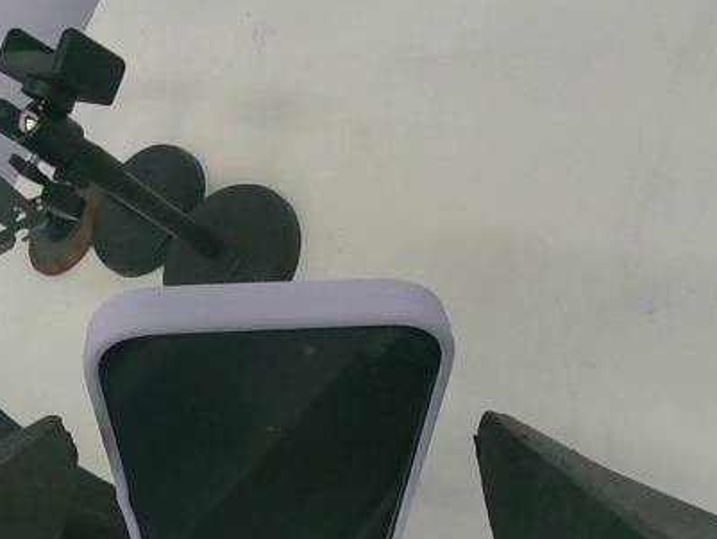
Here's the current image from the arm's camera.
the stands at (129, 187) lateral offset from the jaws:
8.7 centimeters left.
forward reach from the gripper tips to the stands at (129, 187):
24.6 centimeters.
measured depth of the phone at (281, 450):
15.9 centimeters.
